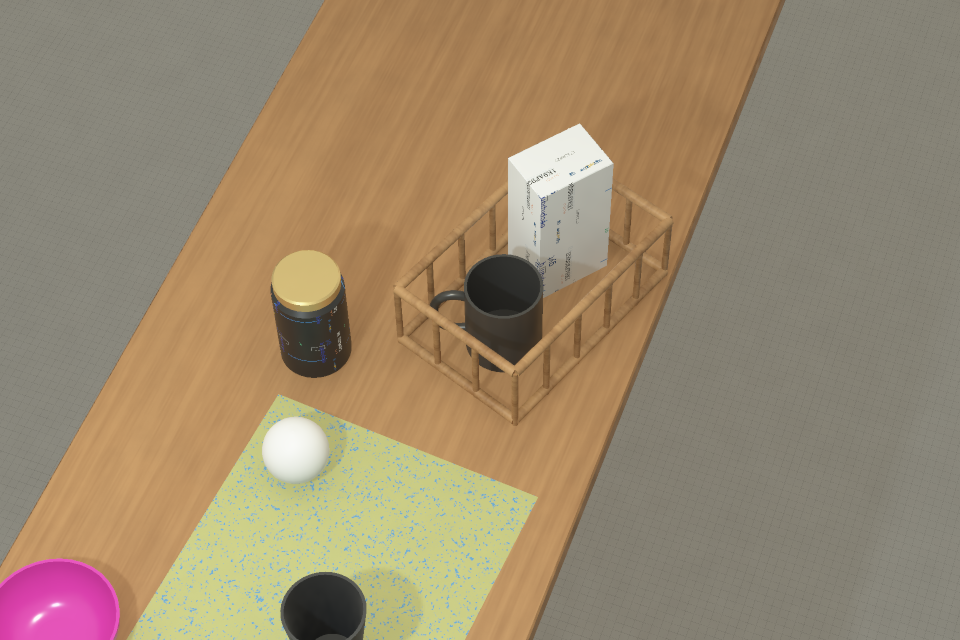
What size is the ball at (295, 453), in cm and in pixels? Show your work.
Real size ≈ 6.5 cm
Endpoints: (295, 417), (295, 483)
Size in the image = 483 - 417 = 66 px
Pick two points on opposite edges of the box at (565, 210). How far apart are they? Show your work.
Real size ≈ 10.4 cm
Endpoints: (508, 210), (609, 210)
Size in the image = 609 - 508 = 101 px
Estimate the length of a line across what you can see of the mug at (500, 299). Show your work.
Real size ≈ 9.4 cm
Endpoints: (474, 336), (527, 261)
Size in the image = √((527 - 474)² + (336 - 261)²) = 92 px
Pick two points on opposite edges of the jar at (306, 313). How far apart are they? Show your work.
Real size ≈ 7.2 cm
Endpoints: (275, 319), (346, 307)
Size in the image = √((346 - 275)² + (319 - 307)²) = 72 px
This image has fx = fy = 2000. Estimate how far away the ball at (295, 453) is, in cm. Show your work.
Distance = focal length · real size / size in the image = 2000 · 6.5 / 66 = 197.0 cm
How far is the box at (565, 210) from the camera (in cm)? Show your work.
Distance = focal length · real size / size in the image = 2000 · 10.4 / 101 = 205.9 cm
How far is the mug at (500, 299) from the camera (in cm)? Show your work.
Distance = focal length · real size / size in the image = 2000 · 9.4 / 92 = 204.3 cm
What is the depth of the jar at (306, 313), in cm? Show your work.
Distance = focal length · real size / size in the image = 2000 · 7.2 / 72 = 200.0 cm
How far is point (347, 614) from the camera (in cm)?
187.2
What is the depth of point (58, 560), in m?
1.91
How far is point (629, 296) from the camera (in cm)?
213.3
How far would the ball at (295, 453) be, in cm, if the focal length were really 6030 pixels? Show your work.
Distance = focal length · real size / size in the image = 6030 · 6.5 / 66 = 593.9 cm
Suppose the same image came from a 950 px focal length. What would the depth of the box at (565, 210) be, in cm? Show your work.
Distance = focal length · real size / size in the image = 950 · 10.4 / 101 = 97.8 cm
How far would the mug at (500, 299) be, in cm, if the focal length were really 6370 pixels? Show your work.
Distance = focal length · real size / size in the image = 6370 · 9.4 / 92 = 650.8 cm
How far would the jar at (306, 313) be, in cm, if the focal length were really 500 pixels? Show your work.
Distance = focal length · real size / size in the image = 500 · 7.2 / 72 = 50.0 cm
